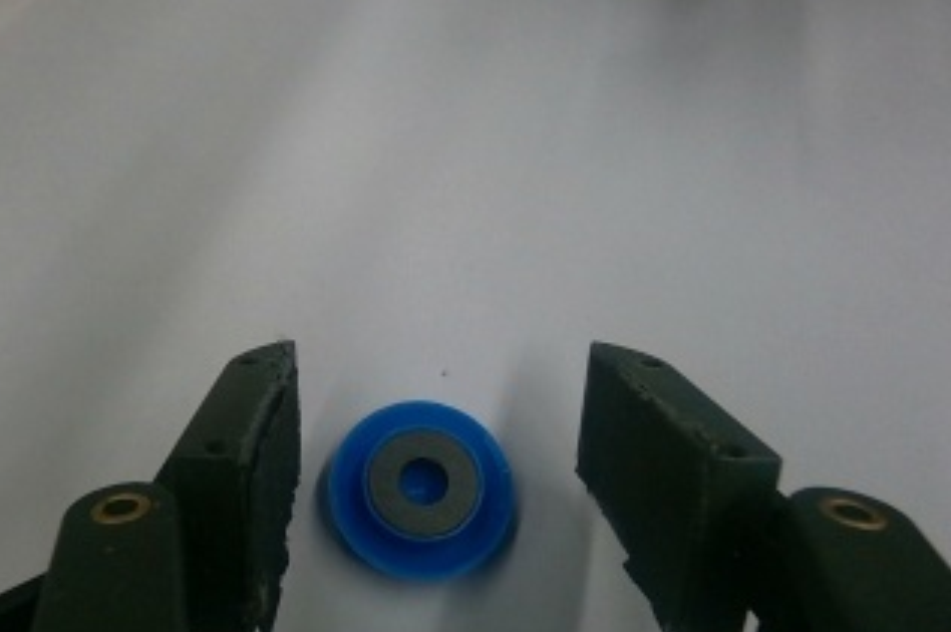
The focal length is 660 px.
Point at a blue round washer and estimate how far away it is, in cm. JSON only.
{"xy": [434, 555], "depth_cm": 10.2}
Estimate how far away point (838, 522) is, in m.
0.062
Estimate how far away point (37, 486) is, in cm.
11.2
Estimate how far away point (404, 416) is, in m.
0.114
